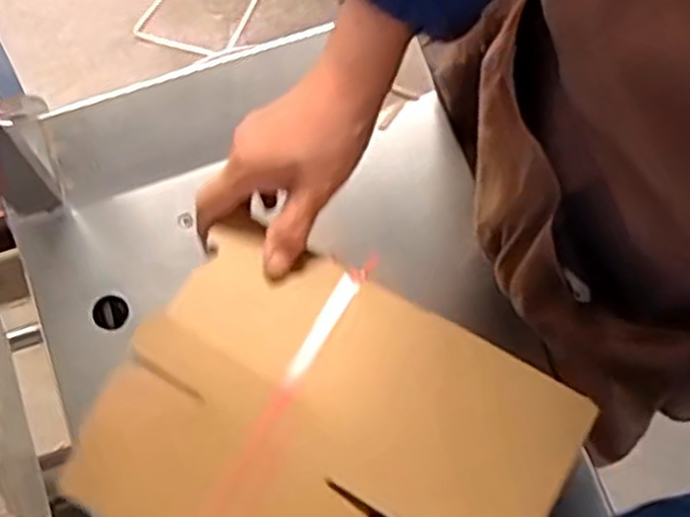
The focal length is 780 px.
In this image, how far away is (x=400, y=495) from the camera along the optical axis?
42.5cm

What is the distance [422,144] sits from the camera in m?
0.746

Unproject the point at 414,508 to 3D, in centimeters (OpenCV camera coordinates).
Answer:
(3.8, 13.7, 42.2)

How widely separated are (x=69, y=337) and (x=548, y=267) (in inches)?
15.85

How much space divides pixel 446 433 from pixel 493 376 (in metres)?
0.045

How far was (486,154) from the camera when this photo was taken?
566mm

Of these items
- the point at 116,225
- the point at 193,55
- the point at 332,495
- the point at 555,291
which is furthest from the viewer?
the point at 193,55

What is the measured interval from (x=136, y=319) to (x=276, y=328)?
24.8 cm

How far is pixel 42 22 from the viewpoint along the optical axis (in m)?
1.425

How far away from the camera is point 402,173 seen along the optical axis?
0.745 metres

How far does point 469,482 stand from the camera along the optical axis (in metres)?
0.427

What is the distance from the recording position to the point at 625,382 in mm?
532

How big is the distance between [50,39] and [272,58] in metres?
0.875

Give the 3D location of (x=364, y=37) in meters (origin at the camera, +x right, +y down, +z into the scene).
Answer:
(0.010, -0.124, 0.447)

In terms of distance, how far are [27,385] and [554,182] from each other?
1.078 meters

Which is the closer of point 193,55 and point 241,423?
point 241,423

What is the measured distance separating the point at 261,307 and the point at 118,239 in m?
0.266

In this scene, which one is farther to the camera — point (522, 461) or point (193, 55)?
point (193, 55)

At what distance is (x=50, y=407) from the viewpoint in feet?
4.222

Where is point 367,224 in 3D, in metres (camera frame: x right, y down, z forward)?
(0.020, -0.031, 0.739)

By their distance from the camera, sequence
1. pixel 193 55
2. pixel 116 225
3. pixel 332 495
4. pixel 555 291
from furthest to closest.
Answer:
pixel 193 55
pixel 116 225
pixel 555 291
pixel 332 495

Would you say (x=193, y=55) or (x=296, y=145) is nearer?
(x=296, y=145)

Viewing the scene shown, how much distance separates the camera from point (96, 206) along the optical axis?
0.678 metres
